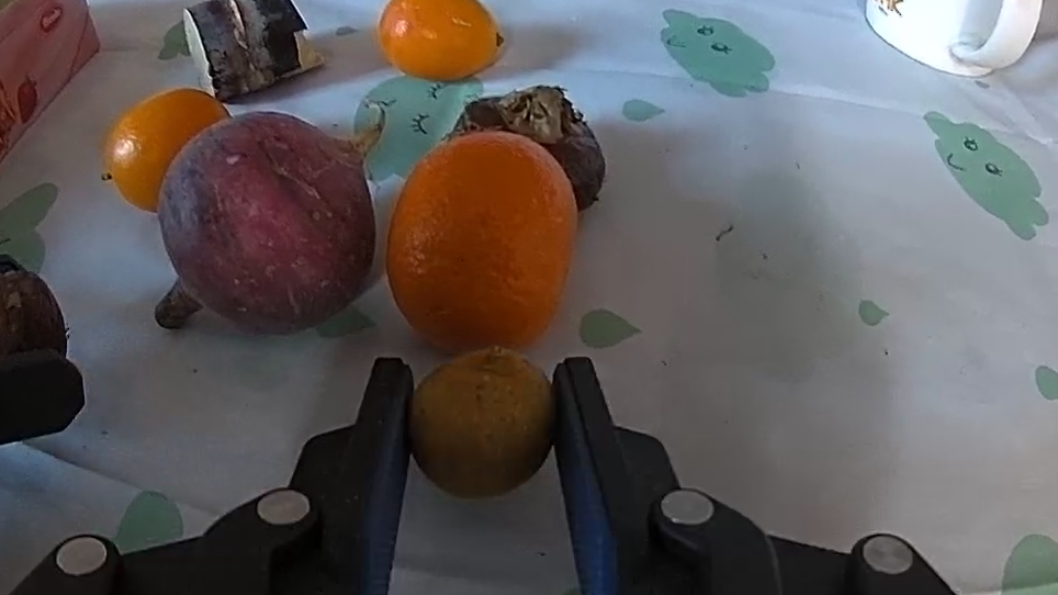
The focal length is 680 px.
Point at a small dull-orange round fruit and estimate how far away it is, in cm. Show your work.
Location: (483, 224)
Edge pixels: (388, 229), (571, 257)
Apparent size = sqrt((571 - 388)^2 + (257 - 229)^2) = 185 px
Physical size ≈ 3.7 cm
Distance from the camera = focal length * physical size / apparent size = 680 * 3.7 / 185 = 13.6 cm
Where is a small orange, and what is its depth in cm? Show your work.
Location: (435, 31)
Edge pixels: (382, 14), (496, 52)
Apparent size = sqrt((496 - 382)^2 + (52 - 14)^2) = 120 px
Physical size ≈ 4.2 cm
Distance from the camera = focal length * physical size / apparent size = 680 * 4.2 / 120 = 23.8 cm
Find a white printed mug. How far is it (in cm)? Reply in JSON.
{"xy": [959, 6], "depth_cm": 22.5}
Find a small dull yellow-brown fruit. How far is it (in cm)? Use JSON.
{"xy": [483, 412], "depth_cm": 10.4}
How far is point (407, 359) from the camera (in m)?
0.15
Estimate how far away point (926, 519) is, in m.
0.11
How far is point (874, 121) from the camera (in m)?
0.21
